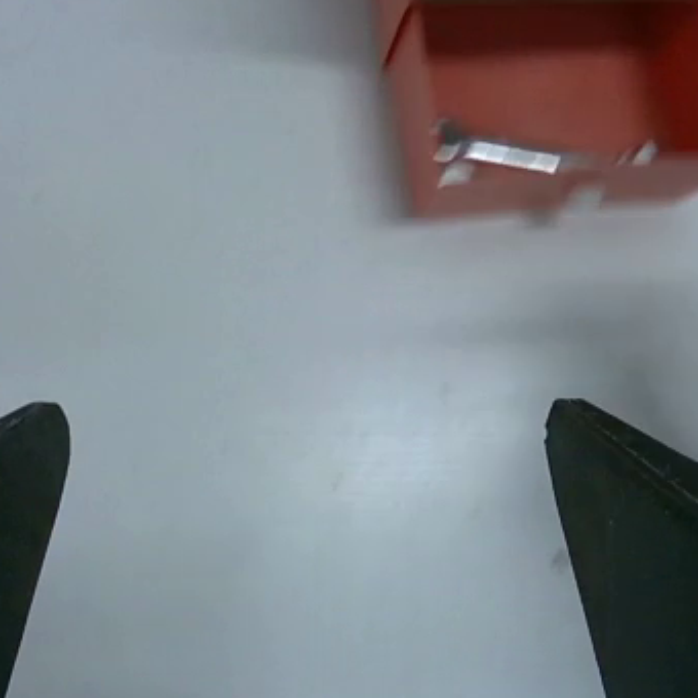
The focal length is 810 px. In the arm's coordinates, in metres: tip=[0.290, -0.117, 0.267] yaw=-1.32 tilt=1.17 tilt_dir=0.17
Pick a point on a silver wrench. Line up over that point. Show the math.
Silver wrench: at (506, 152)
Going straight down, the gripper lands at: (232, 508)
Gap right in the image ≈ 0.161 m
Gap up in the image ≈ 0.213 m
Image right, in the arm's axes = (cos(yaw), sin(yaw)) = (cos(-1.32), sin(-1.32)) = (0.248, -0.969)
Image up, in the arm's axes = (-sin(yaw), cos(yaw)) = (0.969, 0.248)
Move = gap right · image right + gap up · image up = 0.161 · (0.248, -0.969) + 0.213 · (0.969, 0.248) = (0.246, -0.103) m
New position = tip + move = (0.290, -0.117) + (0.246, -0.103) = (0.536, -0.220) m
Length of the move = √(0.246² + (-0.103)²) = 0.267 m
Lined up already (within 0.02 m)? 0.267 ≥ 0.02, so no
